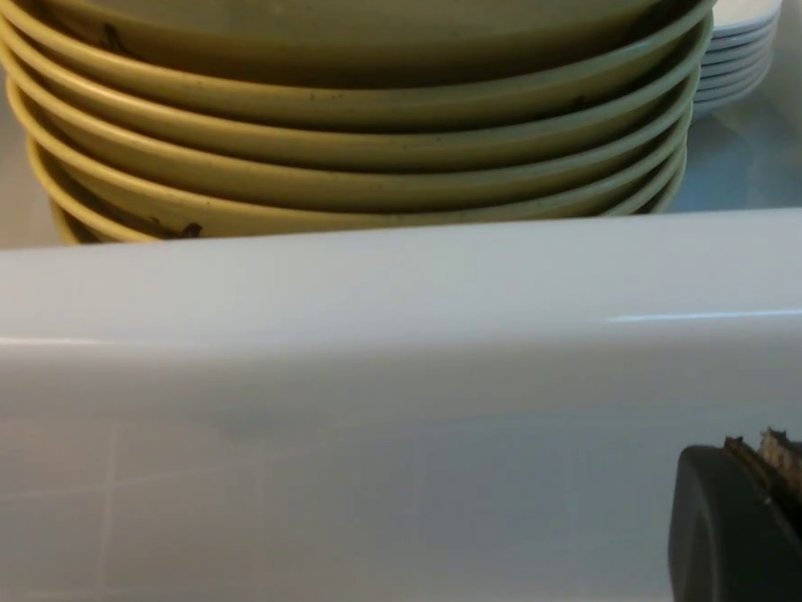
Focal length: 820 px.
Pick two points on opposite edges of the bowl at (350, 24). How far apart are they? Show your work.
Actual size ≈ 12.5 cm
Edges: (70, 24), (632, 24)
Size in the image = 632 - 70 = 562 px
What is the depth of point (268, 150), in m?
0.180
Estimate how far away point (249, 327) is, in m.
0.119
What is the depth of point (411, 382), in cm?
12.2
